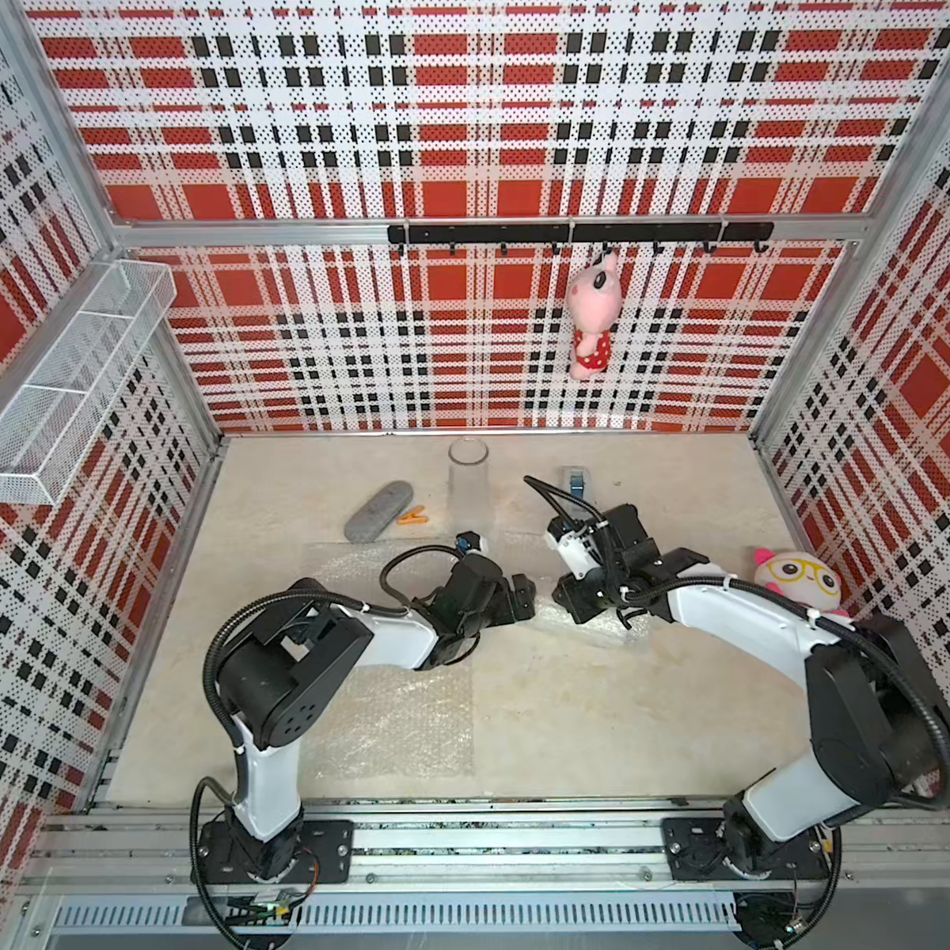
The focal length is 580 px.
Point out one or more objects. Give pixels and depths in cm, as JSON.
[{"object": "grey oval case", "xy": [378, 510], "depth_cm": 107.4}]
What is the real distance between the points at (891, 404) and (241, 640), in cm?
98.3
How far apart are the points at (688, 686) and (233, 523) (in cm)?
84.8
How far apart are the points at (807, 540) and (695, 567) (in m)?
0.62
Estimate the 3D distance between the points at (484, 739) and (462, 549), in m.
0.28
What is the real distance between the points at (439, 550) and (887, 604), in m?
0.71
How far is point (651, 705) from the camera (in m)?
0.89
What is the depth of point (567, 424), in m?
1.28
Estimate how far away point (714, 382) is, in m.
1.19
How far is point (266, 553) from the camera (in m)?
1.06
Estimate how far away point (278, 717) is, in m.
0.48
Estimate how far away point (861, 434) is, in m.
0.97
